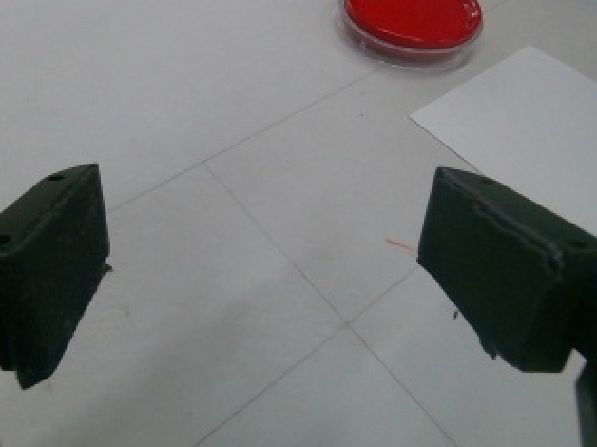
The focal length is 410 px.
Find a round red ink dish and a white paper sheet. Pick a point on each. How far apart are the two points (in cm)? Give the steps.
Round red ink dish: at (415, 33), depth ≈ 21.7 cm
White paper sheet: at (529, 120), depth ≈ 20.5 cm
Gap across the image ≈ 7.2 cm
Depth gap = 21.7 - 20.5 = 1.2 cm
Total distance = √(gap across the image² + depth gap²) = √(7.2² + 1.2²) = 7.3 cm
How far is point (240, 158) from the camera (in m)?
0.186
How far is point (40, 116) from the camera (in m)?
0.196
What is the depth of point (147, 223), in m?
0.166
